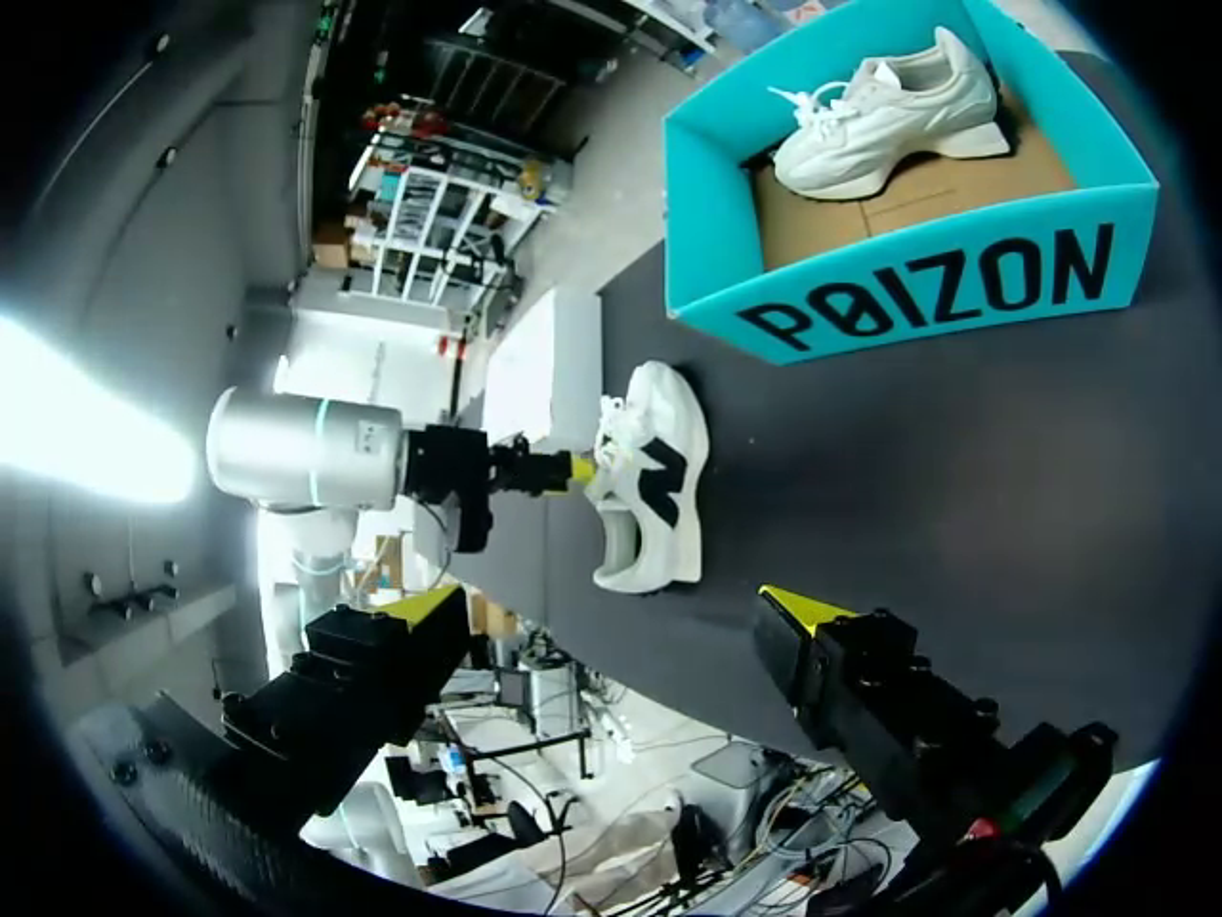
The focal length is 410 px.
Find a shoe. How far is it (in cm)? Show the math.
Location: (652, 449)
Opposite edges: (641, 593), (652, 362)
Span in pixels = √((652 - 641)² + (593 - 362)²) = 231 px
Physical span ≈ 28.3 cm
Distance = focal length · physical span / span in pixels = 410 · 28.3 / 231 = 50.2 cm
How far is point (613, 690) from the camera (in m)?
1.797
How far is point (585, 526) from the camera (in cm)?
70.2
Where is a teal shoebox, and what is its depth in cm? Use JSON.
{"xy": [919, 268], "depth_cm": 17.9}
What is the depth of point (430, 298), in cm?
448.5
